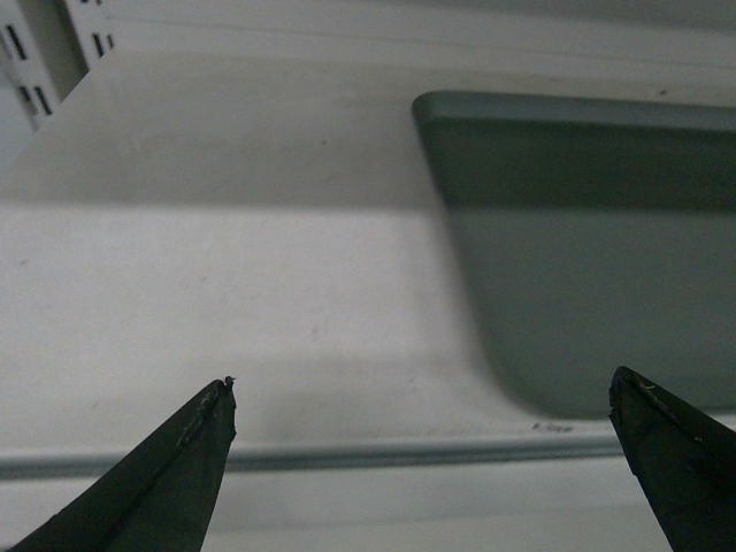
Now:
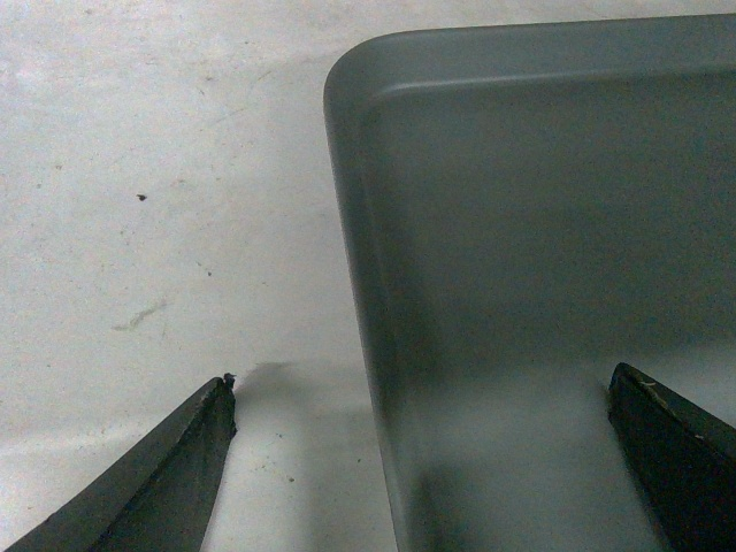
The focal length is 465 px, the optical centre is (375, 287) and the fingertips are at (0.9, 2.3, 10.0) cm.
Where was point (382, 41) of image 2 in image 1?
[438, 92]
